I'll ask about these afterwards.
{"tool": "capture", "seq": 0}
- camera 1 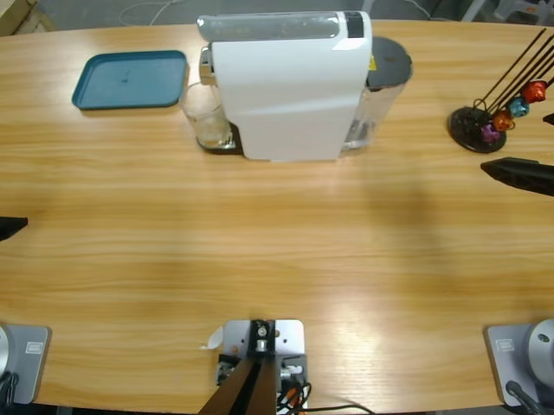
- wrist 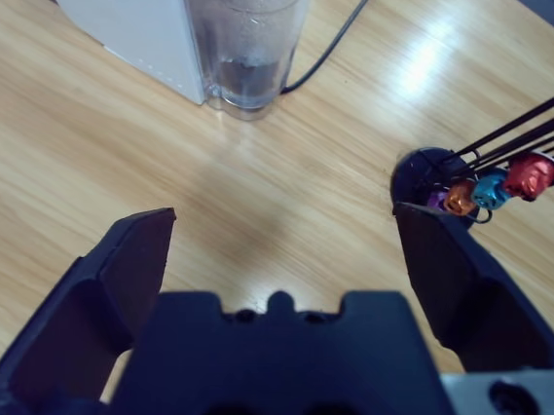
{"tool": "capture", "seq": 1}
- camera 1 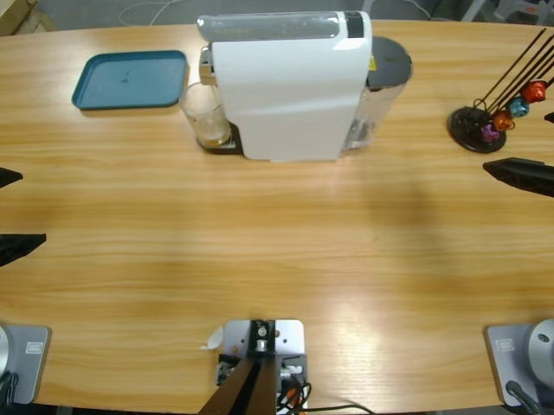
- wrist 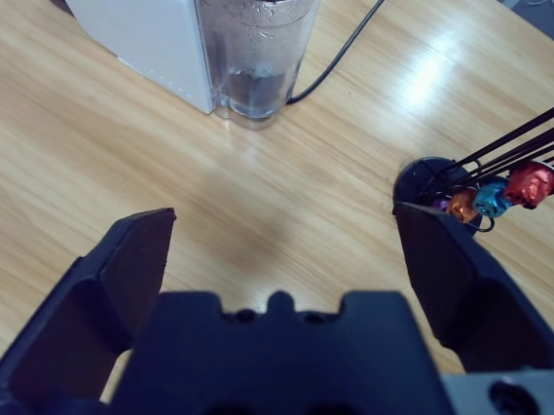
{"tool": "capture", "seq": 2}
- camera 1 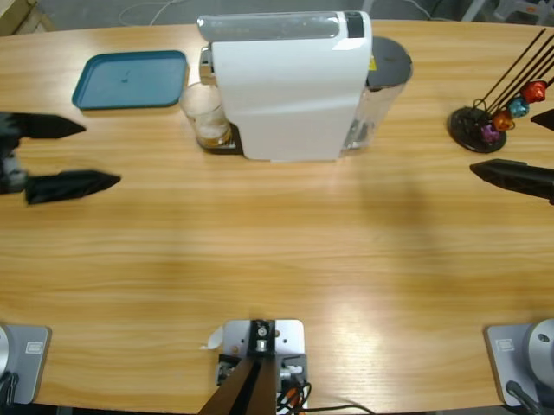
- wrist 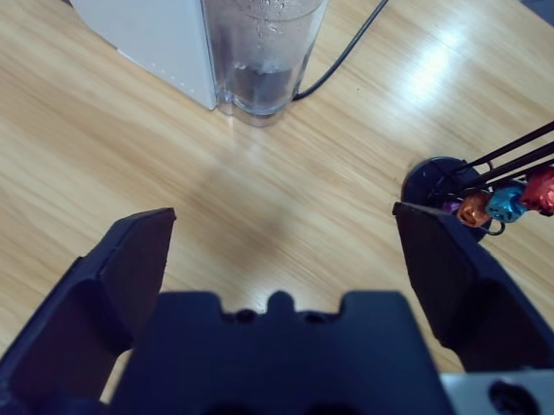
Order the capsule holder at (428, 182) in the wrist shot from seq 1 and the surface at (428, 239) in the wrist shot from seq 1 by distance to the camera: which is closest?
the surface at (428, 239) in the wrist shot from seq 1
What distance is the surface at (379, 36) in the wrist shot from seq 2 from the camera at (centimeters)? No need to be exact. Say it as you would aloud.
thirty-eight centimetres
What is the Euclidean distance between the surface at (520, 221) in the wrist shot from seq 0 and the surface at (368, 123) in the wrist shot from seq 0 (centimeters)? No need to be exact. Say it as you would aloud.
twenty-three centimetres
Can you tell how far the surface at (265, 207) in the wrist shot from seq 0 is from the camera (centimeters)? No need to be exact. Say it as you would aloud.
thirty-one centimetres
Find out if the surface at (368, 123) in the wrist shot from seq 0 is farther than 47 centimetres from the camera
no
